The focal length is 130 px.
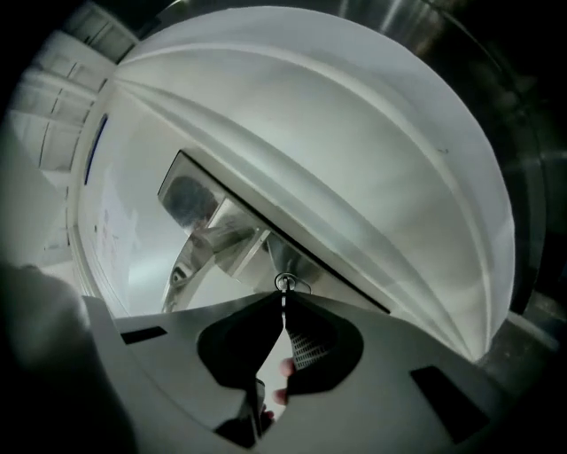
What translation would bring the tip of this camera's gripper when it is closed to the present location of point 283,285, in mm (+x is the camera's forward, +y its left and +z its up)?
(15, -5, -3)

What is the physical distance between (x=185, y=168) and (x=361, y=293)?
23.9cm

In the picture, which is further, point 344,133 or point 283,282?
point 283,282

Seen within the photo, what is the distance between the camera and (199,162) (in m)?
0.127

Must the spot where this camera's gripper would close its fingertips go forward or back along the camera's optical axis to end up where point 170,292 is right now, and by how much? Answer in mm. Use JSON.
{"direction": "back", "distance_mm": 21}

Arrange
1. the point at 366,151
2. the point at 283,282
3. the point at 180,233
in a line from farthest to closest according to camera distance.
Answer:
1. the point at 180,233
2. the point at 283,282
3. the point at 366,151

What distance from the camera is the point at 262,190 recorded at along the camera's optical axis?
3.75 inches

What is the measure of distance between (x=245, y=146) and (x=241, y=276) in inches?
4.58

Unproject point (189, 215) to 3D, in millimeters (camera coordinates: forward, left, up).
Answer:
(129, 105, 13)

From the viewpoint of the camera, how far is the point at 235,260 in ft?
0.400

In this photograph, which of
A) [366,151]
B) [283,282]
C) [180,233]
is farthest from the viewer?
[180,233]

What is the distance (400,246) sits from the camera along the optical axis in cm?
8.4

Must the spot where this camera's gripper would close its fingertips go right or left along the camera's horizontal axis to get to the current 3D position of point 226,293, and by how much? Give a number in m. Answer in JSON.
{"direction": "left", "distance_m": 0.063}

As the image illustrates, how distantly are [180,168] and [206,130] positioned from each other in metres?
0.065

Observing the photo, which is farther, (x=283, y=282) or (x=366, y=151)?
(x=283, y=282)

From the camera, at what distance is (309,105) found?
0.071 metres

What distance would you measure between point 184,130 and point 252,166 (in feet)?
0.297

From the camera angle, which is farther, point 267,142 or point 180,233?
point 180,233

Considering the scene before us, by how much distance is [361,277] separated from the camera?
12.0 cm

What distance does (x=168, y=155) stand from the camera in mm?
131

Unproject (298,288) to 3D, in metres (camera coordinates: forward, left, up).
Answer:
(0.121, -0.013, -0.059)

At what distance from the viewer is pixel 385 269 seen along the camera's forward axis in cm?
9.1

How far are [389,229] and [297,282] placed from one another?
3.56 inches

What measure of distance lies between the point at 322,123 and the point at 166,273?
0.838 feet

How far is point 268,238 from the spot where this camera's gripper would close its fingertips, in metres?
0.045

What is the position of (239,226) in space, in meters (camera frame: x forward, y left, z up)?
(0.117, 0.041, 0.000)

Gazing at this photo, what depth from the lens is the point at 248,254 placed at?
0.397 feet
